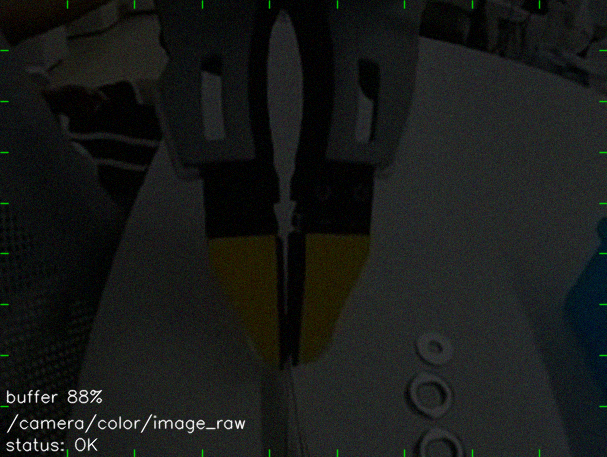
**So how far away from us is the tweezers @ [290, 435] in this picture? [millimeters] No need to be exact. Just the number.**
126

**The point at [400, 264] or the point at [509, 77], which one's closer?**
point at [400, 264]

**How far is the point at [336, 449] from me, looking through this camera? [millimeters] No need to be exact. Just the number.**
126

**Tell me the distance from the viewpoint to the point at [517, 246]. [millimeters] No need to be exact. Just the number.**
223

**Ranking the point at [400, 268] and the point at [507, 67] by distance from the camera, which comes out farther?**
point at [507, 67]

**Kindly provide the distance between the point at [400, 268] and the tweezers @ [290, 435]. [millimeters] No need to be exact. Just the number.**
99

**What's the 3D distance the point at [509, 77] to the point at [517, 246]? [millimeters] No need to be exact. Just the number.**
405

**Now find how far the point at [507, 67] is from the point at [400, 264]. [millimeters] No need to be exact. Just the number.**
530

